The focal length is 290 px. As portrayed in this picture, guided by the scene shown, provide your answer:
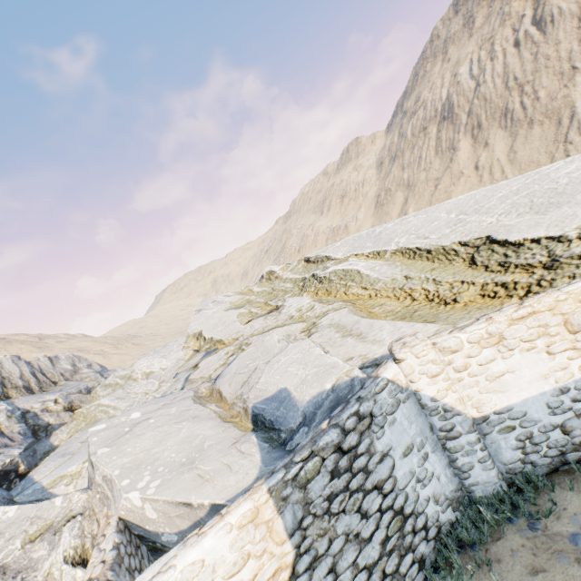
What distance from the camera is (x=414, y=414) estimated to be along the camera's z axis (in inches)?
207

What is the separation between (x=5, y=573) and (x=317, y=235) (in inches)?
2884

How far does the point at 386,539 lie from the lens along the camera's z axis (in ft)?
15.1

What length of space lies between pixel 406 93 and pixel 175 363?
91.8 m

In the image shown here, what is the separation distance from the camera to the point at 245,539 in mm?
3803

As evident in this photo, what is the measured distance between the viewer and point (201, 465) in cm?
564

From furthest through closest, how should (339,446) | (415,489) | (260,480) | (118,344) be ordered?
(118,344)
(415,489)
(339,446)
(260,480)

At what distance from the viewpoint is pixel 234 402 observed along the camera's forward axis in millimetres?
7266

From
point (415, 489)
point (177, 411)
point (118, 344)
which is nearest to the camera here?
point (415, 489)

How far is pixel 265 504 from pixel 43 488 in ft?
31.0

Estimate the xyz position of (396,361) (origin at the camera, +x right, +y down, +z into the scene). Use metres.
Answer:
(1.93, 1.30, 5.30)

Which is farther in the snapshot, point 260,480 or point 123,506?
point 123,506

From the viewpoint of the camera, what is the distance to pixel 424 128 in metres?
53.9

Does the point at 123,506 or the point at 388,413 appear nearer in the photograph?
the point at 388,413

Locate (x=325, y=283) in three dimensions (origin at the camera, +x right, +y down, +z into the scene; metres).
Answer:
(1.46, -0.29, 12.16)

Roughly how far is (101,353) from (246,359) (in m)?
61.1

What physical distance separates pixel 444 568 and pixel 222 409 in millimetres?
5165

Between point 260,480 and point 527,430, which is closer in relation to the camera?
point 260,480

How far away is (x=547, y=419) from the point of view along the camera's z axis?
5125 mm

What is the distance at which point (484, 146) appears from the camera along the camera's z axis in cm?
3809

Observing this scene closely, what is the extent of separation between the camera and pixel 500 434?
17.3ft

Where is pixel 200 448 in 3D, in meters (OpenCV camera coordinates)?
(-1.89, 3.29, 6.06)

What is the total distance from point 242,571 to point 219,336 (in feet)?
31.9
